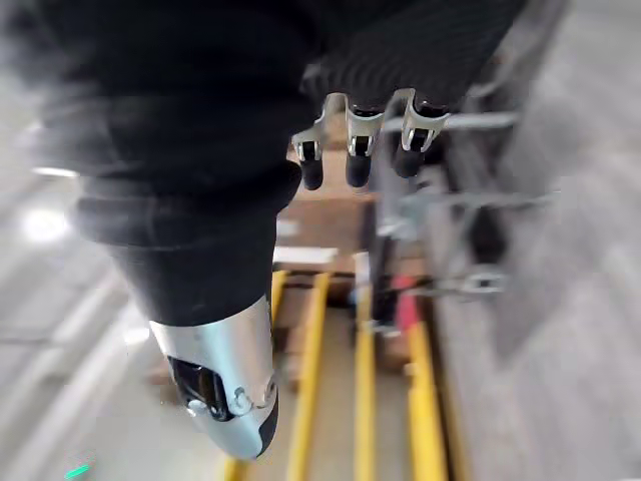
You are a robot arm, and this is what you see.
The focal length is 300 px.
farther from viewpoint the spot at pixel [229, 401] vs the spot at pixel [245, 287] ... The spot at pixel [229, 401]
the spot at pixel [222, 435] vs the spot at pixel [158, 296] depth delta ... 2.7 inches
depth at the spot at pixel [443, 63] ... 2.5 inches
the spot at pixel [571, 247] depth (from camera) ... 34.6 inches
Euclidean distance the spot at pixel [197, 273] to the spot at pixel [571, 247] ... 43.8 inches
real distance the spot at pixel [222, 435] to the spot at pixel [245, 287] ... 4.0 inches
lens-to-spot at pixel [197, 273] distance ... 2.6 inches
